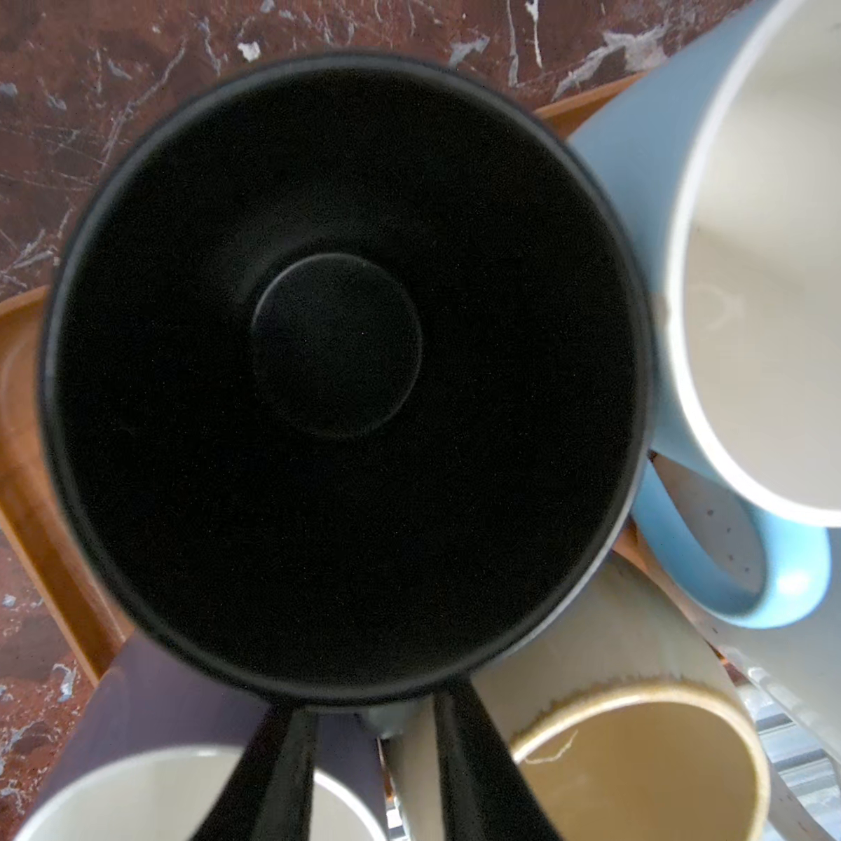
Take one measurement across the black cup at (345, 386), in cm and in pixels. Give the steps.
Actual size ≈ 8.6 cm
Endpoints: (343, 706), (348, 54)
Size in the image = sqrt((348 - 343)^2 + (706 - 54)^2) = 652 px
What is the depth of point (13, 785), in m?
0.20
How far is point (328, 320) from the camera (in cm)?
14.5
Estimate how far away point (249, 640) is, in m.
0.08
